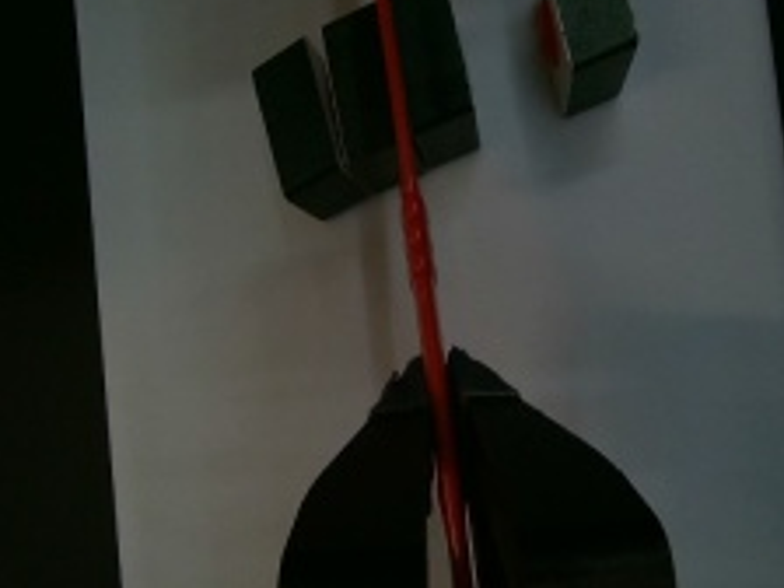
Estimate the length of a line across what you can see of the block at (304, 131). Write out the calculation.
Real size ≈ 2.3 cm
Opposite edges: (271, 143), (334, 121)
Apparent size = √((334 − 271)² + (143 − 121)²) = 67 px
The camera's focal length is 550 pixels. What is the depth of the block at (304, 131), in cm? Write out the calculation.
Distance = focal length × real size / apparent size = 550 × 2.3 / 67 = 18.9 cm
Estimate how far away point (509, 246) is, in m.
0.21
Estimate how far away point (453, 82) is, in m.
0.17
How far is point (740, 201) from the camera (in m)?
0.20
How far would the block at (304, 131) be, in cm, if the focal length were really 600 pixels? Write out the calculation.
Distance = focal length × real size / apparent size = 600 × 2.3 / 67 = 20.6 cm
